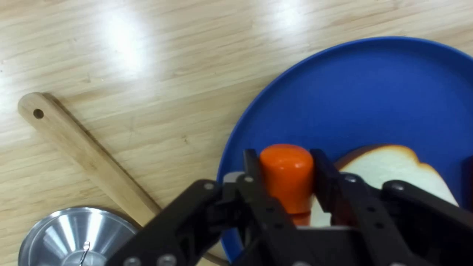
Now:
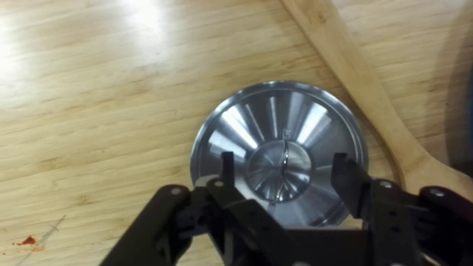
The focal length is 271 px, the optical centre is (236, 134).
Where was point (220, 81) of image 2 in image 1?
[36, 206]
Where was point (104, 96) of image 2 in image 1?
out of view
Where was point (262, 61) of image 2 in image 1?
[65, 191]
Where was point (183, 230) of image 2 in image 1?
on the gripper
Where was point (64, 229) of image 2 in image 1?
out of view
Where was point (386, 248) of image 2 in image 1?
on the gripper
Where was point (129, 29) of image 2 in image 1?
out of view
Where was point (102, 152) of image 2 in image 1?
out of view
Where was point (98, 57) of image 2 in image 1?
out of view
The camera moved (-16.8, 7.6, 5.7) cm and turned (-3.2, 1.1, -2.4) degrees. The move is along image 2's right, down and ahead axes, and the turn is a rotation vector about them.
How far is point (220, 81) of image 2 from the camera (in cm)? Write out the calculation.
Same point in image 1: (36, 206)
Lens distortion: small
With the camera's turn undone = (36, 206) rotated by (3.2, -1.1, 2.4) degrees = (28, 182)
Shift in x = 28 - 220 = -192 px
Pixels from centre = 28 - 236 = -208 px
Depth = (focal length * move right - pixels from centre * move ahead) / shift = (271 * (-16.8) - (-208) * 5.7) / (-192) = (-4552.8 - (-1185.6)) / (-192) = -3367.2 / (-192) = 17.5 cm
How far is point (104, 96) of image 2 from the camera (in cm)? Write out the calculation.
Same point in image 1: out of view, so can't triangulate
Depth by eye ≈ 17.7 cm
